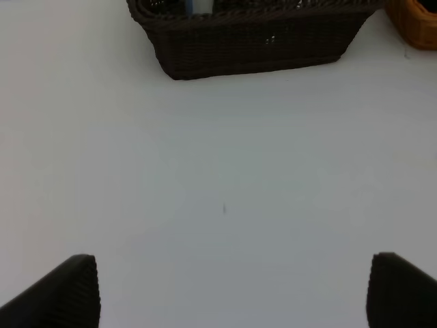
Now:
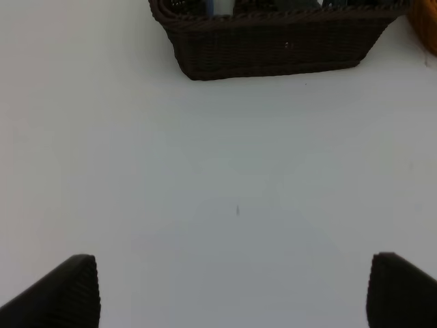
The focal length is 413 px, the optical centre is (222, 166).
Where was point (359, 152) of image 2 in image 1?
[343, 145]
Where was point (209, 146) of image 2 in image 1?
[194, 145]
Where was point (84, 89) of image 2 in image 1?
[64, 93]
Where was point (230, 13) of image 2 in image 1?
[209, 11]
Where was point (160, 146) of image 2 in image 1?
[144, 147]
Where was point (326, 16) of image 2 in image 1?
[305, 11]
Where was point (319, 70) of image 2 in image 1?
[300, 66]
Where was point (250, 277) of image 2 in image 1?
[239, 274]
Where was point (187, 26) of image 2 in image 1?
[166, 25]
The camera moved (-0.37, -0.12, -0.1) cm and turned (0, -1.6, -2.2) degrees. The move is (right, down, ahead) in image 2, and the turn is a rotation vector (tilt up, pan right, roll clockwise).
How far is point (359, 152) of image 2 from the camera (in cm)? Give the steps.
In image 1: (343, 145)
Lens distortion: small
Corrected for the turn = (343, 145) rotated by (0, 1.6, 2.2) degrees = (356, 150)
Disparity in x = 356 - 359 = -3 px, too small to triangulate
Estimated depth: about 47.6 cm
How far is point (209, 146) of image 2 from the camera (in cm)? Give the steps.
In image 1: (194, 145)
Lens distortion: small
Corrected for the turn = (194, 145) rotated by (0, 1.6, 2.2) degrees = (206, 144)
Disparity in x = 206 - 209 = -3 px, too small to triangulate
Estimated depth: about 47.2 cm
